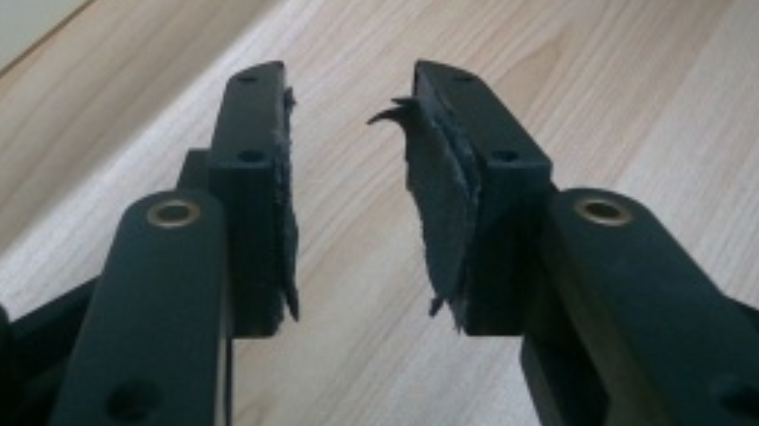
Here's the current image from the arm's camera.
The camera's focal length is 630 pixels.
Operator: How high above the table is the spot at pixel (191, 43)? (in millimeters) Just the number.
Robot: 0
